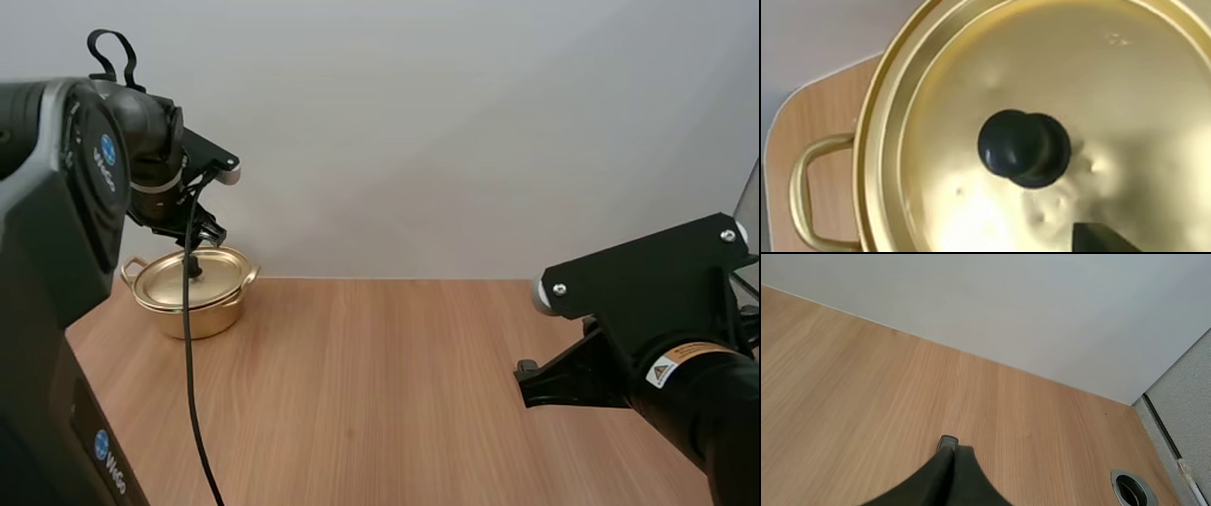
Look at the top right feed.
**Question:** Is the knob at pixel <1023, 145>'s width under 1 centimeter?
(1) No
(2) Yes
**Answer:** 1

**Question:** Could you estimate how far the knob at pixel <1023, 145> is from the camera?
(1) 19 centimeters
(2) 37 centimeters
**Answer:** 1

